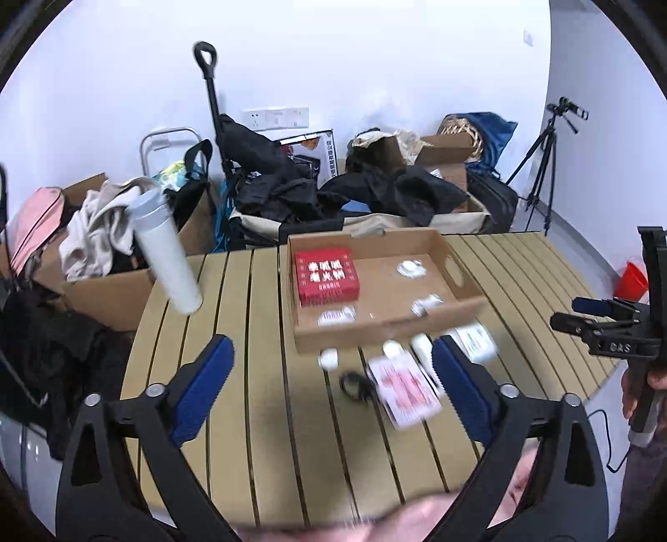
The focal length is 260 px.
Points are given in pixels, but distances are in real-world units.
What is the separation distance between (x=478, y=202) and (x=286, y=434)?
83.3 centimetres

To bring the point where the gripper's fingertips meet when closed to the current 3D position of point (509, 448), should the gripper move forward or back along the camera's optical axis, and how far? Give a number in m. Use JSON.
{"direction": "back", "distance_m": 0.089}

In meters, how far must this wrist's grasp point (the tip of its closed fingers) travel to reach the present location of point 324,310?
0.302

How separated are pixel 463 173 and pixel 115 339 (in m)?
1.190

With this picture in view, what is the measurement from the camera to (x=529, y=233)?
663 mm

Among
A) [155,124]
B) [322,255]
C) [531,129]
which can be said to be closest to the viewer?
[322,255]

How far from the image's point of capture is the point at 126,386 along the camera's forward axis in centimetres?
28.6

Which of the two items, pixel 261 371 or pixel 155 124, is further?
pixel 155 124

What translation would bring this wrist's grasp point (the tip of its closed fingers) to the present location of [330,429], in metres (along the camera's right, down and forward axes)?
(-0.001, 0.175, 0.151)

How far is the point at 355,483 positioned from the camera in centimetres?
22.4

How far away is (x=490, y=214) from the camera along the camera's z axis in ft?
2.253

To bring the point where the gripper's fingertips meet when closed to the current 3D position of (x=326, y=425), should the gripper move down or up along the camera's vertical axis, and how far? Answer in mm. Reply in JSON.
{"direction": "down", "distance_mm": 171}

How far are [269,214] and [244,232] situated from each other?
8.2 centimetres

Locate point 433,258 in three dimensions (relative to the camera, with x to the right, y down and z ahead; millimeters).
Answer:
(223, -17, 528)

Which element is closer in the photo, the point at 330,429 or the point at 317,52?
the point at 330,429

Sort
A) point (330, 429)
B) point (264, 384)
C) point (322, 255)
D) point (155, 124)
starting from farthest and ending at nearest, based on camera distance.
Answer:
point (155, 124) → point (322, 255) → point (264, 384) → point (330, 429)

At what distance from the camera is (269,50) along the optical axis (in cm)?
67.1

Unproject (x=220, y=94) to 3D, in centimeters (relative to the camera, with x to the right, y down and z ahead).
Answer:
(-41.6, -64.5, 74.2)

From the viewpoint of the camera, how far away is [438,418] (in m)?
0.285

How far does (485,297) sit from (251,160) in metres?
0.712

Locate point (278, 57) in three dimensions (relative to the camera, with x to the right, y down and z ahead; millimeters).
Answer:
(-191, -761, 696)

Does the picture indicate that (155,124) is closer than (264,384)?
No

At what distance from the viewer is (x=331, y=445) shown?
0.265 meters

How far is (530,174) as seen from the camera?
1166 millimetres

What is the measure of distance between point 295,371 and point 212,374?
281 mm

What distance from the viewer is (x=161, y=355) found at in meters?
0.343
